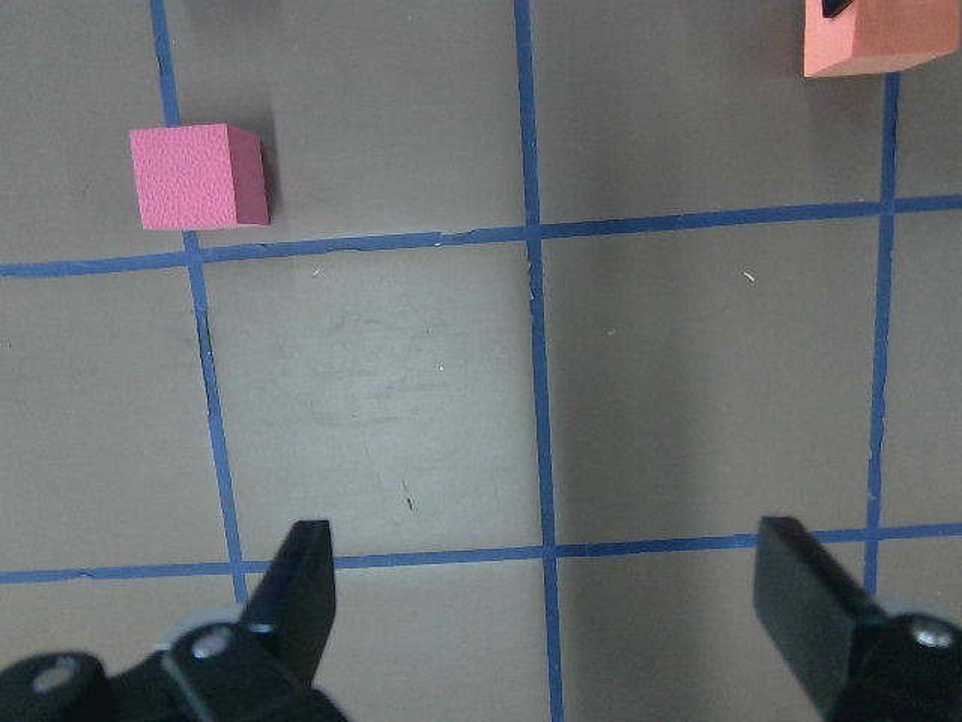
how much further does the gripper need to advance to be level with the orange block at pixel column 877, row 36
The orange block at pixel column 877, row 36 is 27 cm ahead.
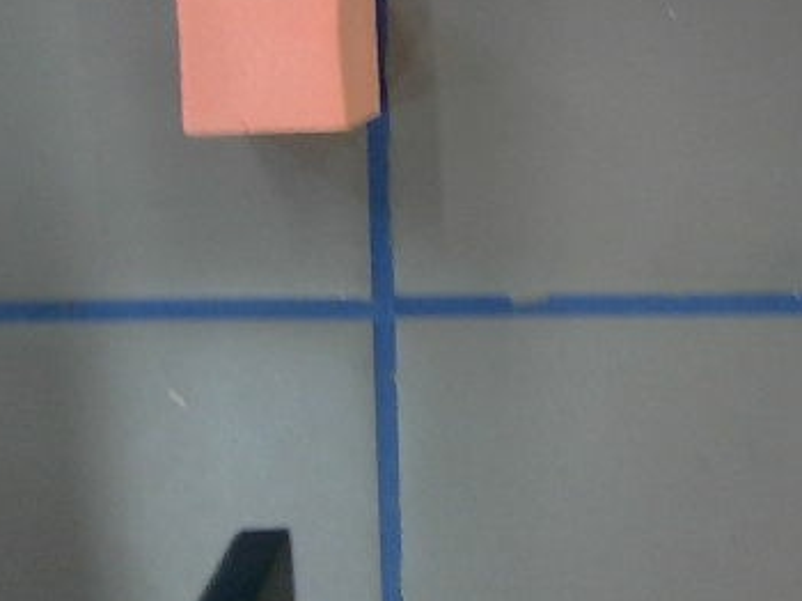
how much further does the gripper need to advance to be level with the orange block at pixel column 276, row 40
The orange block at pixel column 276, row 40 is 22 cm ahead.
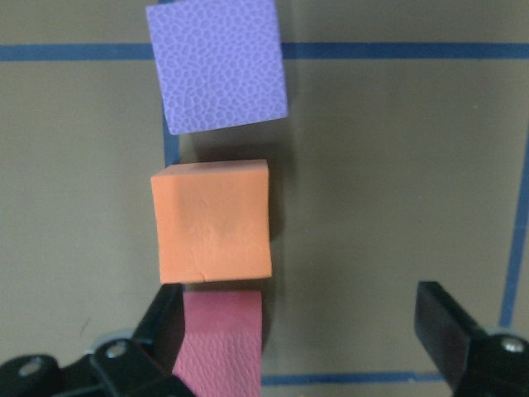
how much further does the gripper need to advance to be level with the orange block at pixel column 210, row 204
The orange block at pixel column 210, row 204 is 5 cm ahead.
